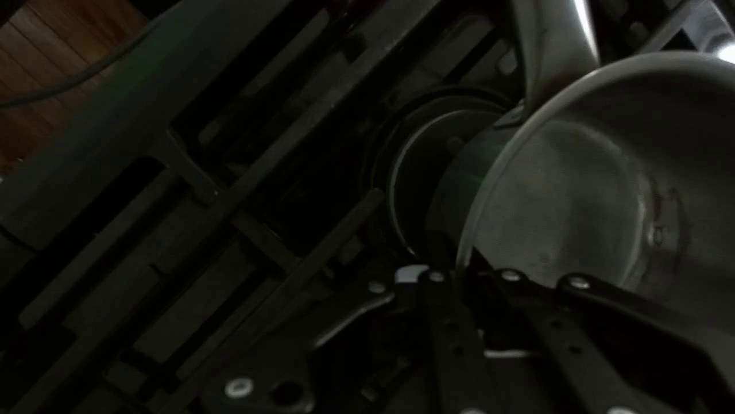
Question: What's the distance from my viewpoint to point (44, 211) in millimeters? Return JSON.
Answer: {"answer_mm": 193}

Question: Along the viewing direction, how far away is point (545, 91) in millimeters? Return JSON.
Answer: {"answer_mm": 137}

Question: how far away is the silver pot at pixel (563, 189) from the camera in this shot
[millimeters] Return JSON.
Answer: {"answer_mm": 214}

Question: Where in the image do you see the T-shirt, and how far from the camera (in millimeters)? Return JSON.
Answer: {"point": null, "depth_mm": null}

